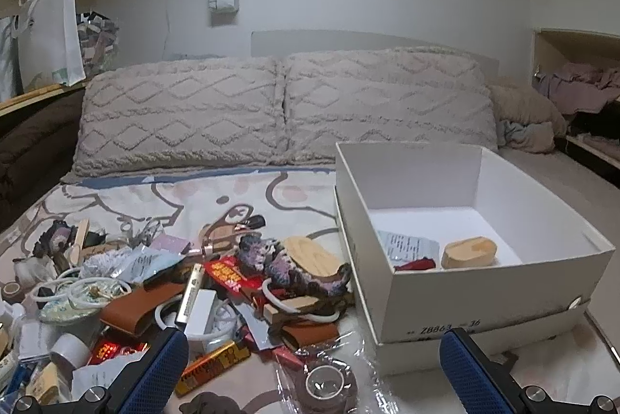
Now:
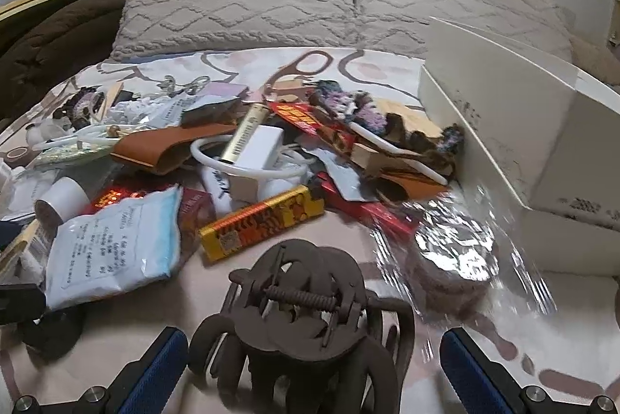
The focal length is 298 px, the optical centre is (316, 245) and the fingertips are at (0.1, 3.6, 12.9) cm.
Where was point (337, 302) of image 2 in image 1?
out of view
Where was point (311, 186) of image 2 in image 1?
[237, 339]
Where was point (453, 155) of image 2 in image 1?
[344, 292]
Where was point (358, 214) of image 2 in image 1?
[271, 356]
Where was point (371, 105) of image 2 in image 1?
[283, 253]
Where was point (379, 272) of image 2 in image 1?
[280, 396]
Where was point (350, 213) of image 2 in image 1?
[266, 354]
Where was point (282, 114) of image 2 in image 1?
[215, 275]
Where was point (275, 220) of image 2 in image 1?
[217, 366]
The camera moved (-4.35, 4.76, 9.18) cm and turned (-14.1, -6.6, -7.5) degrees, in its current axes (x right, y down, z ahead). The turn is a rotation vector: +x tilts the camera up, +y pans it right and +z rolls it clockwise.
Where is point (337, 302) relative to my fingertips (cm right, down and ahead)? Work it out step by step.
Match in image 1: out of view, so can't triangulate
Depth by eye ≈ 9.7 cm
Right of the camera = (x - centre x) * depth / focal length = (337 - 316) * 9.7 / 298 = 0.7 cm
Down from the camera = (y - centre y) * depth / focal length = (302 - 245) * 9.7 / 298 = 1.9 cm
Offset = (right, down, depth) - fingertips = (0.7, 1.9, 9.7) - (0.1, 3.6, 12.9) = (0.6, -1.7, -3.2) cm
Would the fingertips close on that exact spot? no
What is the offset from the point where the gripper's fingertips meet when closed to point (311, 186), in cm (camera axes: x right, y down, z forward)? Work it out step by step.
Match in image 1: (237, 339)
Lens distortion: too large to triangulate
Depth by eye ≈ 17.3 cm
Right of the camera = (x - centre x) * depth / focal length = (311 - 316) * 17.3 / 298 = -0.3 cm
Down from the camera = (y - centre y) * depth / focal length = (186 - 245) * 17.3 / 298 = -3.4 cm
Offset = (right, down, depth) - fingertips = (-0.3, -3.4, 17.3) - (0.1, 3.6, 12.9) = (-0.4, -7.0, 4.4) cm
Would the fingertips close on that exact spot? no
